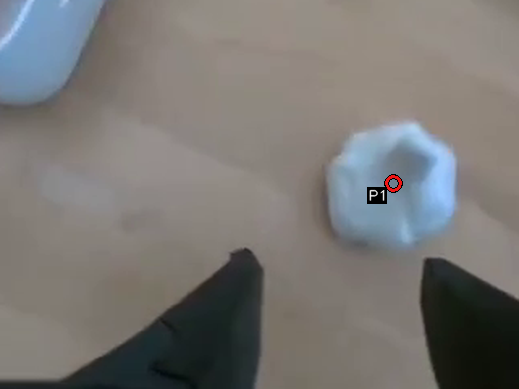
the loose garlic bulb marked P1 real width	5.5 centimetres.
